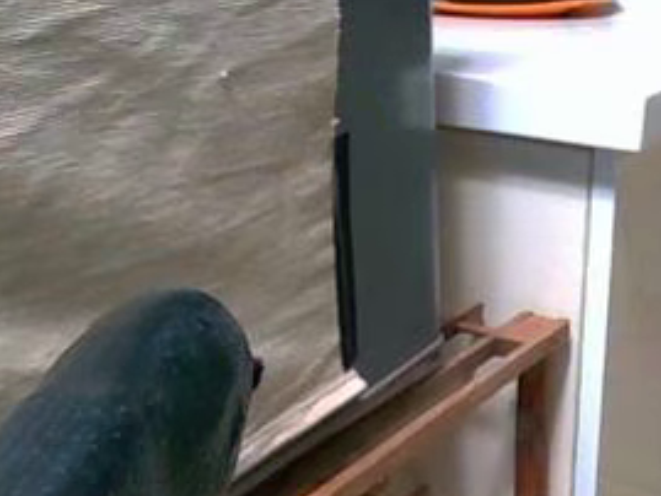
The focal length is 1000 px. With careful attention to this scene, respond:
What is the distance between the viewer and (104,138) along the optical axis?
0.360 m

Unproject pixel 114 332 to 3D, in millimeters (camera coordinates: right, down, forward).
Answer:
(-18, 7, 89)

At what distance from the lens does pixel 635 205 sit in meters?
0.644

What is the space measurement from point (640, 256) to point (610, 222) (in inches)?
2.51

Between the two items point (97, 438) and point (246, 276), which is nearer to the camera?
point (97, 438)

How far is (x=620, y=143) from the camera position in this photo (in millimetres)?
589

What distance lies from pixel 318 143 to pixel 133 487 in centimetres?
37.9

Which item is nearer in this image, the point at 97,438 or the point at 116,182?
the point at 97,438

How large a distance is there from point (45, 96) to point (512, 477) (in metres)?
0.478

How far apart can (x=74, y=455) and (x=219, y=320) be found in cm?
3.0

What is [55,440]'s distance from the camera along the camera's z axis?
7.1cm

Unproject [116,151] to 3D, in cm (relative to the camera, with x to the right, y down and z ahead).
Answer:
(-7.2, -3.3, 36.6)

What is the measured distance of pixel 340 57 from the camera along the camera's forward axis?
0.450 meters

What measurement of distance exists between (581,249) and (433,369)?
133 mm

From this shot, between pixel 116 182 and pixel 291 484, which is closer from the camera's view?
pixel 116 182

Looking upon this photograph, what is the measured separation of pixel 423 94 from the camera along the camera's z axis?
519mm

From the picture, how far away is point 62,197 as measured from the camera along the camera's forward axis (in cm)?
35.2

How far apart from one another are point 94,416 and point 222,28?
33.2 centimetres

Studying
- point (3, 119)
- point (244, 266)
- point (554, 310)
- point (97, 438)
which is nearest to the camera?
point (97, 438)

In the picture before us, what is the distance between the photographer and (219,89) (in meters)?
0.397

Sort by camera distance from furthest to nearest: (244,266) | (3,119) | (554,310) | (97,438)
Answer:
1. (554,310)
2. (244,266)
3. (3,119)
4. (97,438)

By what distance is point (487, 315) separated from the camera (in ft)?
2.290

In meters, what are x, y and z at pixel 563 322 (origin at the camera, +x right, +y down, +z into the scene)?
(0.157, 0.050, 0.654)
